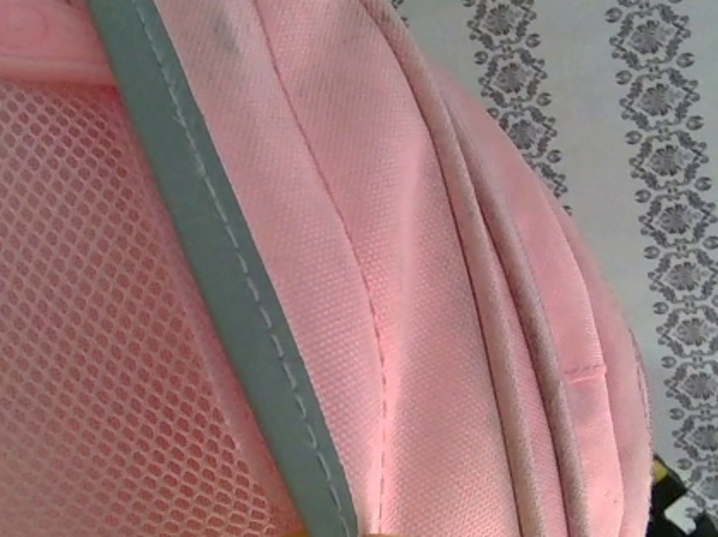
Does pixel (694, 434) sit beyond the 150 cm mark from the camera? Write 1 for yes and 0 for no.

0

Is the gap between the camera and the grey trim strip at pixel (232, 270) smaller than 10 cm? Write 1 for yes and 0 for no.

1

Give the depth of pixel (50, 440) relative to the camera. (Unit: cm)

10.2 cm, roughly.

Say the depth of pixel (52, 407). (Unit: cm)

It's roughly 10.2 cm from the lens.

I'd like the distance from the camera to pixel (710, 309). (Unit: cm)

It's roughly 69.6 cm from the lens.

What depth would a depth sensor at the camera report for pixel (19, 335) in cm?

10.2 cm.

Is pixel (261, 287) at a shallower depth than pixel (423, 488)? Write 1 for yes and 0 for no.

1

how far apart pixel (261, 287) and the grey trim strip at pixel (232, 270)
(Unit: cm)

Close to 0.4 cm.

